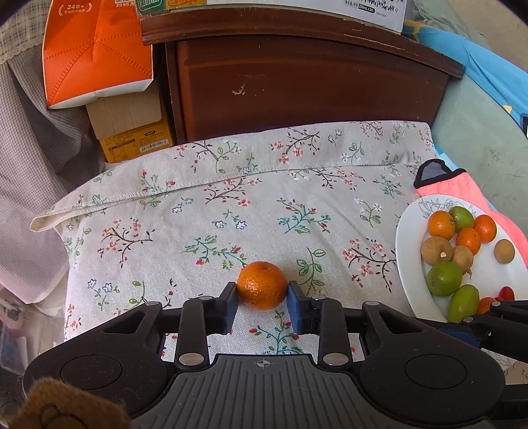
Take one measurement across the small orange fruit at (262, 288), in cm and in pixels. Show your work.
Real span ≈ 2.9 cm
Edge pixels: (262, 261), (262, 310)
Span in pixels = 310 - 261 = 49 px
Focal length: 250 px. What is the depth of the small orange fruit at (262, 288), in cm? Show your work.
Distance = focal length · real span / span in pixels = 250 · 2.9 / 49 = 14.8 cm
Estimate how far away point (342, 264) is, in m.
0.19
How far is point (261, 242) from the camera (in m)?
0.20
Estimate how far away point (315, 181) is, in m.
0.26
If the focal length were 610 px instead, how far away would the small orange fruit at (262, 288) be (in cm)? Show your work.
Distance = focal length · real span / span in pixels = 610 · 2.9 / 49 = 36.1 cm
